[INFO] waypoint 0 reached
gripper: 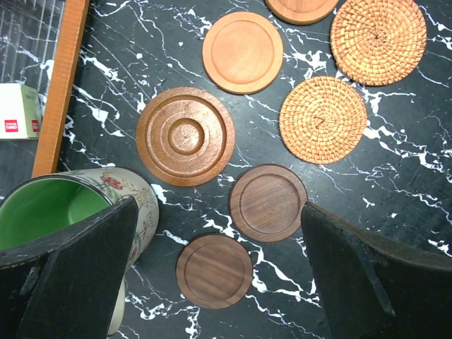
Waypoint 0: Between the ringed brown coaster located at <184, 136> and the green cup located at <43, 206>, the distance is 151 millimeters.
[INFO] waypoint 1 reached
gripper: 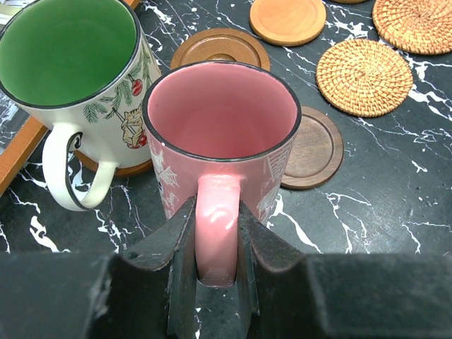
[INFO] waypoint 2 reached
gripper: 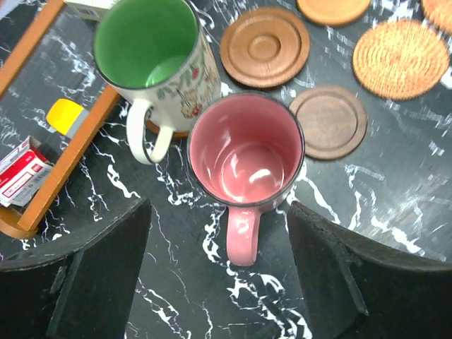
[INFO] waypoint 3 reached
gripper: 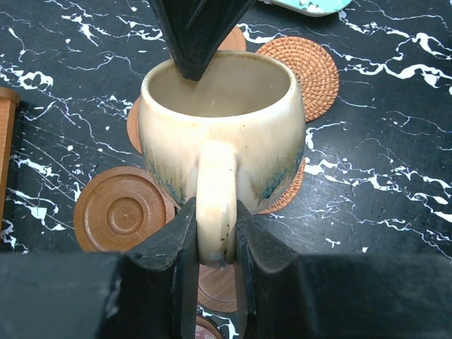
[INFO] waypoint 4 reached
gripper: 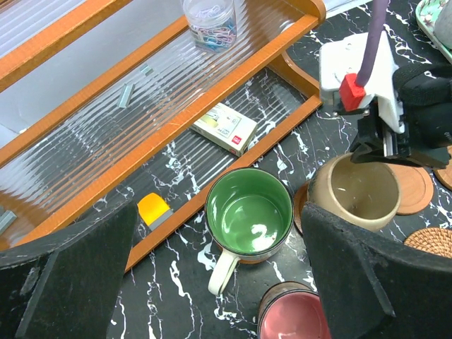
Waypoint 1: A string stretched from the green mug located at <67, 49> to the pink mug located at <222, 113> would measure 152 millimeters.
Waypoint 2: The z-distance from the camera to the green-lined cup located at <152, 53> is 322 millimeters.
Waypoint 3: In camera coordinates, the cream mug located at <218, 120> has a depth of 122 millimeters.
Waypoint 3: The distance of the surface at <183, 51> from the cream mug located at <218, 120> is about 65 millimeters.
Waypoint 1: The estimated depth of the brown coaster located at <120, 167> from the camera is 262 millimeters.
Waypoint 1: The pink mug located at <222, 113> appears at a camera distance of 190 millimeters.
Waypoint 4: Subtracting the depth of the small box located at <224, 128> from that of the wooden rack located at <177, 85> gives -95 millimeters.
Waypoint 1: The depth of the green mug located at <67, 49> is 232 millimeters.
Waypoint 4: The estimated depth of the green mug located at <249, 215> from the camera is 409 millimeters.
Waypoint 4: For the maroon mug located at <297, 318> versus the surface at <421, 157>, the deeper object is the maroon mug located at <297, 318>.
